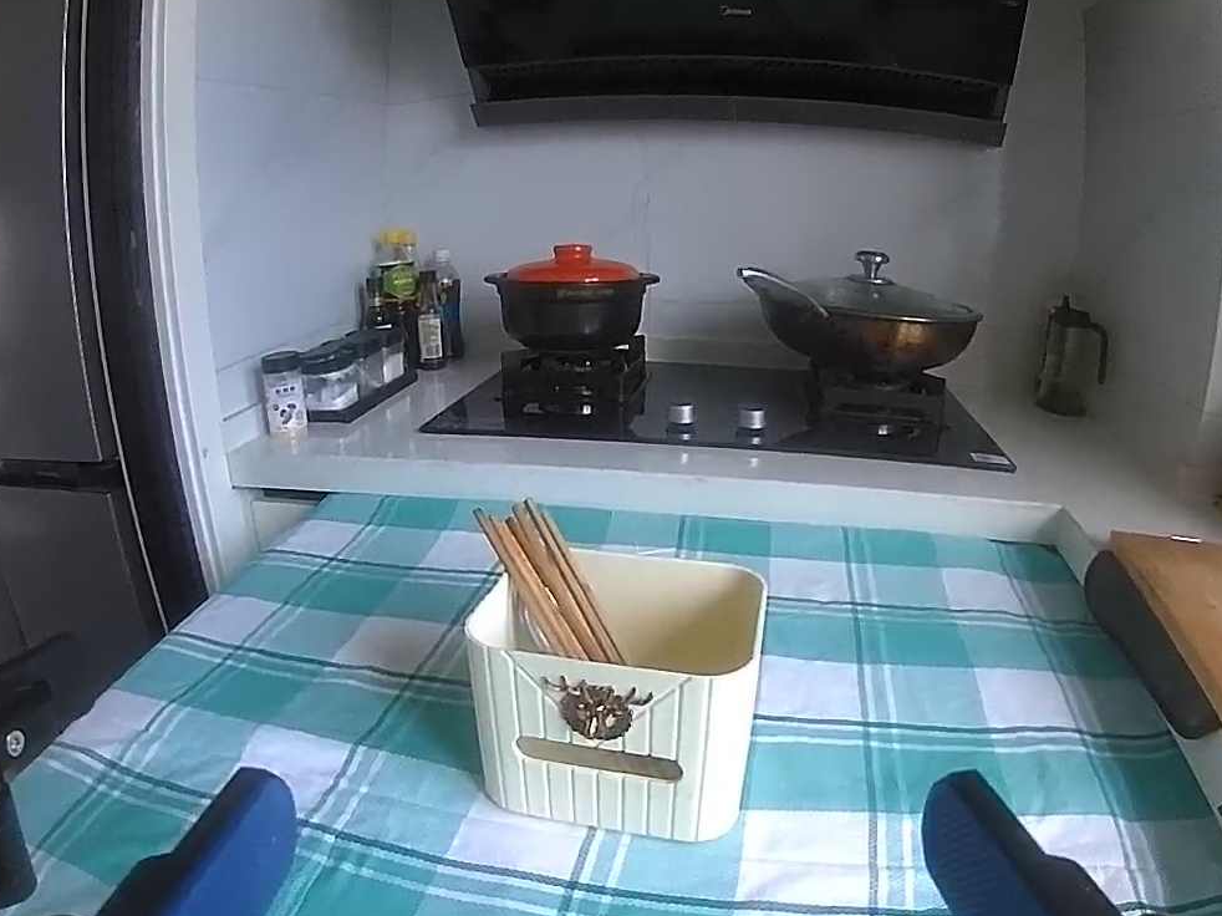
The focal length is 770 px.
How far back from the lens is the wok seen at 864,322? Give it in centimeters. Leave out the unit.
87.4
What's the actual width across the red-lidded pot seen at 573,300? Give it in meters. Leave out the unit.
0.200
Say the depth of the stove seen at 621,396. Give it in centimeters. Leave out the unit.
104.4
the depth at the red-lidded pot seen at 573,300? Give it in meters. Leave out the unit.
0.997
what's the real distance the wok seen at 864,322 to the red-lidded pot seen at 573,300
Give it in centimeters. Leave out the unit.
38.6
